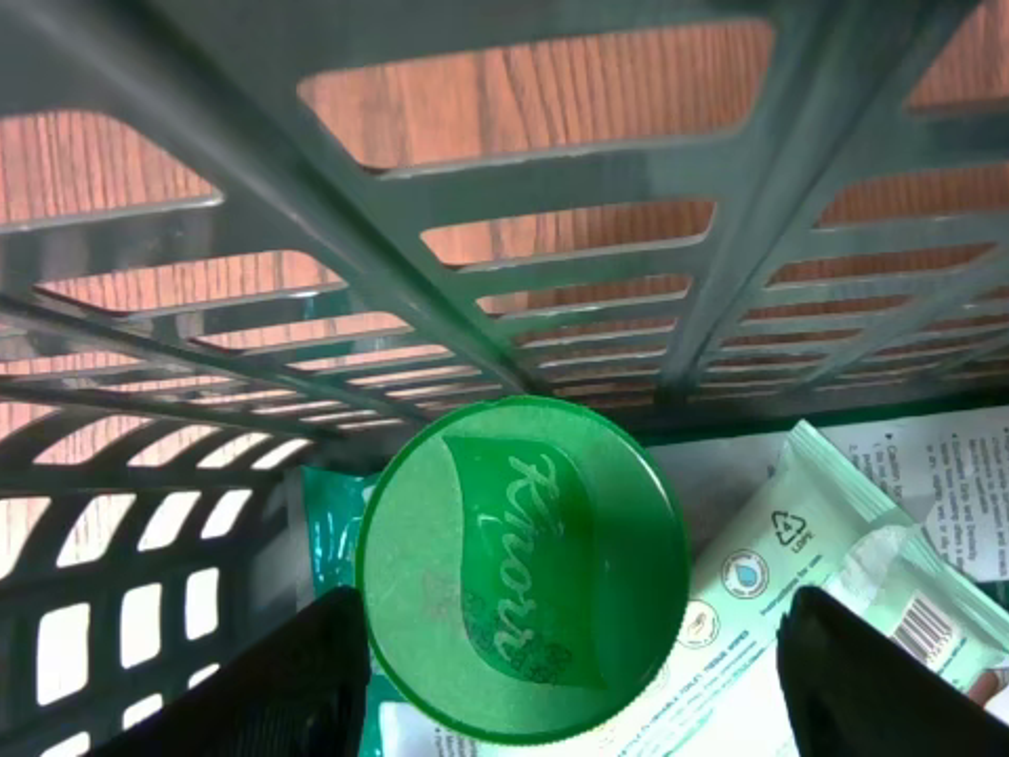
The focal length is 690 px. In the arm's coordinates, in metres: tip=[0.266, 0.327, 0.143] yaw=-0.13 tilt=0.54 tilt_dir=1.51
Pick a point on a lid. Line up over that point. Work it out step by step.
Lid: pixel (520, 560)
Spot straight below the gripper: (573, 567)
Gap right in the image ≈ -0.010 m
Gap up in the image ≈ 0.001 m
Image right, in the arm's axes = (cos(yaw), sin(yaw)) = (cos(-0.13), sin(-0.13)) = (0.992, -0.130)
Image up, in the arm's axes = (-sin(yaw), cos(yaw)) = (0.130, 0.992)
Move = gap right · image right + gap up · image up = -0.010 · (0.992, -0.130) + 0.001 · (0.130, 0.992) = (-0.010, 0.002) m
Goal = tip + move = (0.266, 0.327) + (-0.010, 0.002) = (0.256, 0.329) m
Length of the move = √((-0.010)² + 0.002²) = 0.010 m
Already lined up (within 0.02 m)? 0.010 < 0.02, so yes
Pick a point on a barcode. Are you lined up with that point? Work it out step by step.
Barcode: pixel (923, 633)
Spot straight below the gripper: (573, 567)
Gap right in the image ≈ 0.096 m
Gap up in the image ≈ -0.029 m
Image right, in the arm's axes = (cos(yaw), sin(yaw)) = (cos(-0.13), sin(-0.13)) = (0.992, -0.130)
Image up, in the arm's axes = (-sin(yaw), cos(yaw)) = (0.130, 0.992)
Move = gap right · image right + gap up · image up = 0.096 · (0.992, -0.130) + (-0.029) · (0.130, 0.992) = (0.091, -0.041) m
Goal = tip + move = (0.266, 0.327) + (0.091, -0.041) = (0.357, 0.286) m
Length of the move = √(0.091² + (-0.041)²) = 0.100 m
Lined up (within 0.02 m)? 0.100 ≥ 0.02, so no
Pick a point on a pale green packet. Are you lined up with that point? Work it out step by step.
Pale green packet: pixel (894, 581)
Spot straight below the gripper: (573, 567)
Gap right in the image ≈ 0.089 m
Gap up in the image ≈ -0.015 m
Image right, in the arm's axes = (cos(yaw), sin(yaw)) = (cos(-0.13), sin(-0.13)) = (0.992, -0.130)
Image up, in the arm's axes = (-sin(yaw), cos(yaw)) = (0.130, 0.992)
Move = gap right · image right + gap up · image up = 0.089 · (0.992, -0.130) + (-0.015) · (0.130, 0.992) = (0.086, -0.026) m
Goal = tip + move = (0.266, 0.327) + (0.086, -0.026) = (0.352, 0.301) m
Length of the move = √(0.086² + (-0.026)²) = 0.090 m
Lined up (within 0.02 m)? 0.090 ≥ 0.02, so no
